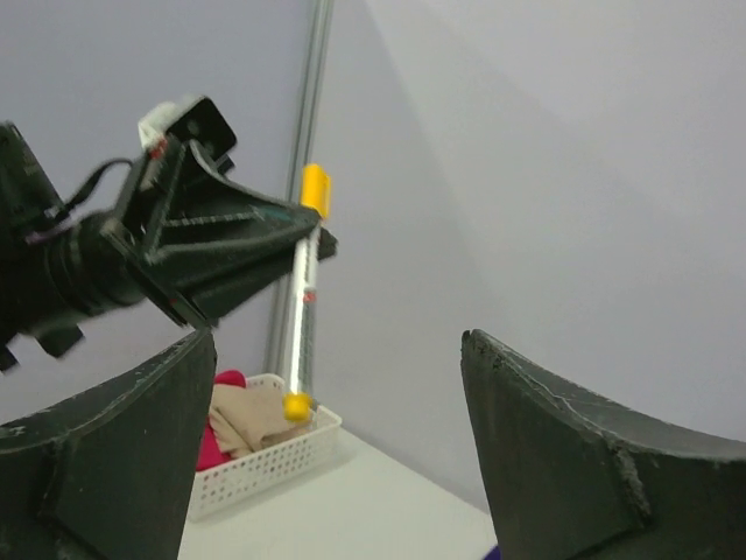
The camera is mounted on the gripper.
Right now, the yellow cap @ (295,399) is 4.0cm from the gripper tips.
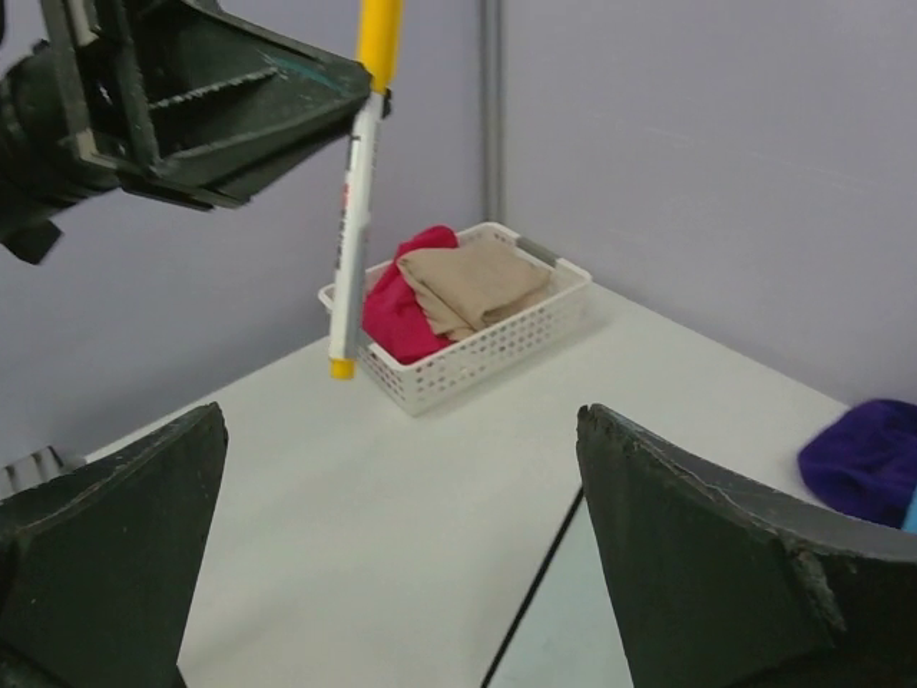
Right now, the marker is 13.5cm from the gripper tips.
